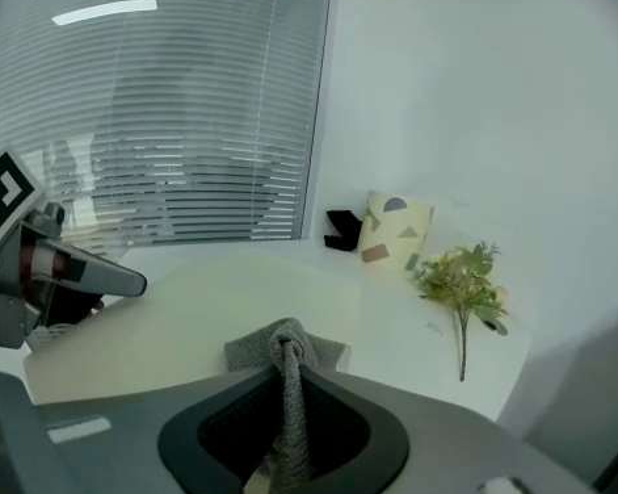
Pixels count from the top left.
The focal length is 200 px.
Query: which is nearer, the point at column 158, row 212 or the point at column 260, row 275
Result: point at column 260, row 275
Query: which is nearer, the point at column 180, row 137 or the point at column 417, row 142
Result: point at column 180, row 137
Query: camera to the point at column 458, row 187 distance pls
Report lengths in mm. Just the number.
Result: 441
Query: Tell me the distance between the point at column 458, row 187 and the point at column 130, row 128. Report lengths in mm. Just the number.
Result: 816
